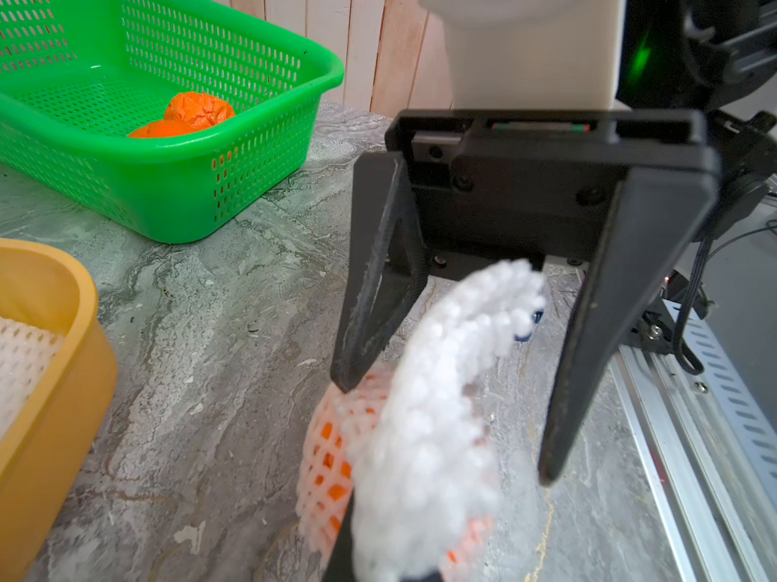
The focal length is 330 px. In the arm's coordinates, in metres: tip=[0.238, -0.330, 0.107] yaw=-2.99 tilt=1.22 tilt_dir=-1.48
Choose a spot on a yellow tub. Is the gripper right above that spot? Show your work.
Yellow tub: at (18, 280)
Where the gripper would land: (353, 539)
Gap right in the picture ≈ -0.177 m
Gap up in the picture ≈ 0.090 m
Picture right, in the arm's axes = (cos(yaw), sin(yaw)) = (cos(-2.99), sin(-2.99)) = (-0.989, -0.151)
Picture up, in the arm's axes = (-sin(yaw), cos(yaw)) = (0.151, -0.989)
Move = gap right * picture right + gap up * picture up = -0.177 * (-0.989, -0.151) + 0.090 * (0.151, -0.989) = (0.189, -0.062) m
Target = tip + move = (0.238, -0.330) + (0.189, -0.062) = (0.427, -0.392) m
Distance to move = sqrt(0.189^2 + (-0.062)^2) = 0.199 m
Lined up (within 0.02 m)? 0.199 >= 0.02, so no
